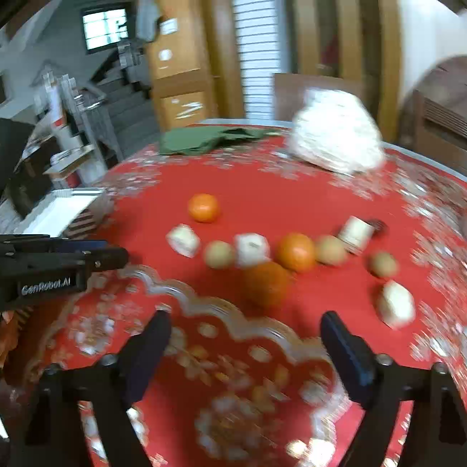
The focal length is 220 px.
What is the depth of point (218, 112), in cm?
90.5
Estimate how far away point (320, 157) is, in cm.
28.9
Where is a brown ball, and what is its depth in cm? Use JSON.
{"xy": [383, 265], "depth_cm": 16.4}
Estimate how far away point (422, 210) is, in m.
0.23
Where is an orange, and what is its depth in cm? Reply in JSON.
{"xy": [203, 208], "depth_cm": 23.2}
